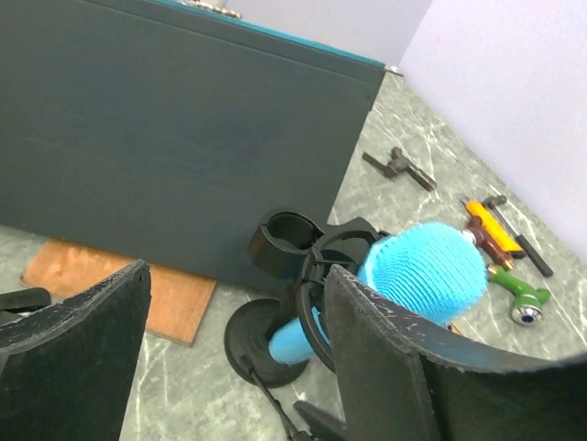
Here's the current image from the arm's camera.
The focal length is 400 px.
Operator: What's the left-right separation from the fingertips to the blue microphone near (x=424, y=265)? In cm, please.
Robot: Close to 8.0 centimetres to the right.
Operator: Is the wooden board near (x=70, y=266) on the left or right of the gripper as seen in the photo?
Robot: I'd say left.
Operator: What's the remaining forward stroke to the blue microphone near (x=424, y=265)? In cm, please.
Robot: 1.4 centimetres more.
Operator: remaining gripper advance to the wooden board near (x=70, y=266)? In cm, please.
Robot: Approx. 18.2 centimetres.
